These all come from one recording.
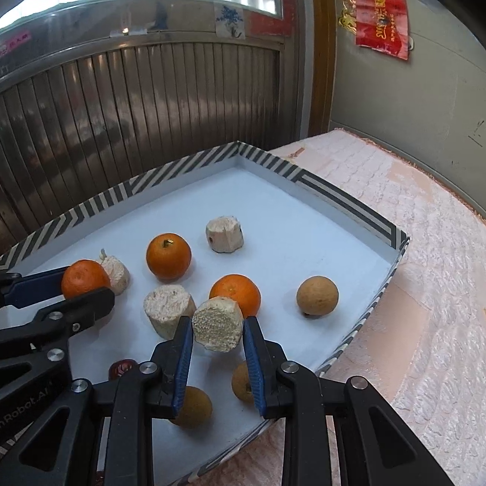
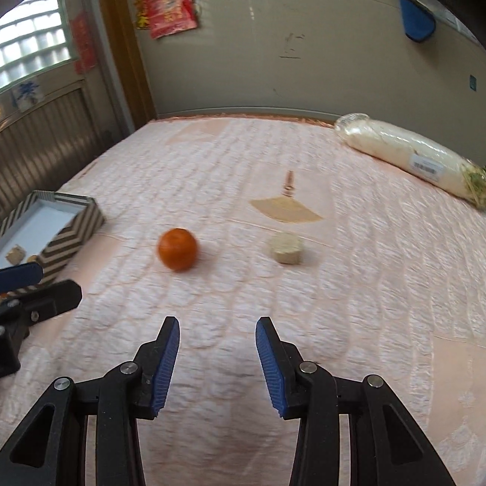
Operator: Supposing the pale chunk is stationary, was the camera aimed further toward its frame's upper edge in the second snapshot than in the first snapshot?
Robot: no
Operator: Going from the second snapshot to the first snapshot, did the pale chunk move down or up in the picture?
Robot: down
